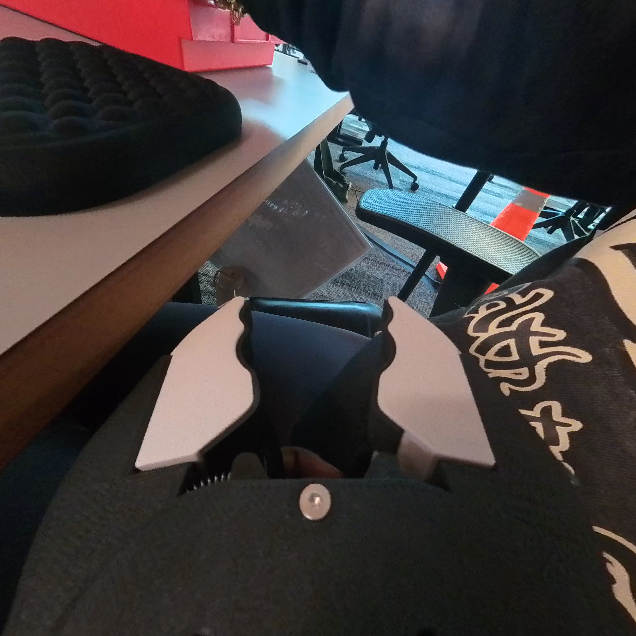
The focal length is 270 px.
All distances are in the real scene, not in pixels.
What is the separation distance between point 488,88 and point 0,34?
0.373 metres

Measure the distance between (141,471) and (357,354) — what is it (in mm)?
144

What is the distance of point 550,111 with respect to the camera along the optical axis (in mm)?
170

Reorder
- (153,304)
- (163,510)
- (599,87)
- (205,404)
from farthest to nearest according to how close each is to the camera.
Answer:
(599,87)
(153,304)
(205,404)
(163,510)

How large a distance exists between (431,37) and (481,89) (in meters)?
0.047

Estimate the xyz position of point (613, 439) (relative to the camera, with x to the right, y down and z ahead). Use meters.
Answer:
(0.103, 0.042, 0.093)

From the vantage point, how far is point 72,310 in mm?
78

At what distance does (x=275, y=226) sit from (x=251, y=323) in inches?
24.28

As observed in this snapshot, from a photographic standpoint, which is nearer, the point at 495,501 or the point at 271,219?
the point at 495,501

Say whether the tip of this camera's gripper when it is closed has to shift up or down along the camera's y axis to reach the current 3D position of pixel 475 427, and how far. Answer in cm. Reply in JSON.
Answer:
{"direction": "down", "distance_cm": 3.7}

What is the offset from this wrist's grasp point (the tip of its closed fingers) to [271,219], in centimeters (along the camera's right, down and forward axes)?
(-12.0, -24.3, 54.1)

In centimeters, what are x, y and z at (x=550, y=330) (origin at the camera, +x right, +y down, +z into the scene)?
(10.1, 0.5, 11.6)

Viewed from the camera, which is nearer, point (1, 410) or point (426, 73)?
point (1, 410)

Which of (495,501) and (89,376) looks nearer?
(495,501)

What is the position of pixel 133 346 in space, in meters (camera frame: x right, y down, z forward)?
(-0.140, 0.022, 0.203)

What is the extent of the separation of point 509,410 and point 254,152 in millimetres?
191

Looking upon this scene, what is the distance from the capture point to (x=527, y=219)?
1107 millimetres

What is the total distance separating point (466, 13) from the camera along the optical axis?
0.145 metres

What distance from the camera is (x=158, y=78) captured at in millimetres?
161

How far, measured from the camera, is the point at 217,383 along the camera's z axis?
79mm

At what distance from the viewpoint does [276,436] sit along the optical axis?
0.179m

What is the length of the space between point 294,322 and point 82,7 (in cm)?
34.4

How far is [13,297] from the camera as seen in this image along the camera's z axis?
2.91 inches

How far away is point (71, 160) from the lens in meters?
0.096

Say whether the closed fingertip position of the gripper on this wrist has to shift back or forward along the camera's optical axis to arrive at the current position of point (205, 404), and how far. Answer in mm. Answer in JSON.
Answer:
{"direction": "back", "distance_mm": 71}

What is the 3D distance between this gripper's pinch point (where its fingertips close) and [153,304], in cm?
7.5

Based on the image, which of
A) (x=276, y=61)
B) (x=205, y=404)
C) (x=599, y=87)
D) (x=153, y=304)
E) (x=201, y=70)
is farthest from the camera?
(x=276, y=61)
